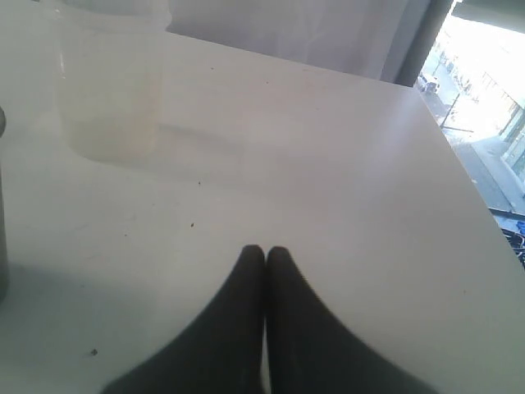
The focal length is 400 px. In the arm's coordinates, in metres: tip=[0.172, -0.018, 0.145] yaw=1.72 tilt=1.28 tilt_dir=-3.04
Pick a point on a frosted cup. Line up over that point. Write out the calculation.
Frosted cup: pixel (109, 82)
Spot straight below the gripper: below the picture
Offset right in the picture ~ -0.114 m
Offset up in the picture ~ 0.237 m
Picture right, in the arm's axes = (cos(yaw), sin(yaw)) = (cos(1.72), sin(1.72)) = (-0.149, 0.989)
Picture up, in the arm's axes = (-sin(yaw), cos(yaw)) = (-0.989, -0.149)
Move = offset right * picture right + offset up * picture up = -0.114 * (-0.149, 0.989) + 0.237 * (-0.989, -0.149) = (-0.217, -0.148) m
New position = tip + move = (0.172, -0.018) + (-0.217, -0.148) = (-0.045, -0.166) m
Distance to move = sqrt((-0.217)**2 + (-0.148)**2) = 0.263 m
Lined up before the move (within 0.02 m)? 0.263 >= 0.02, so no
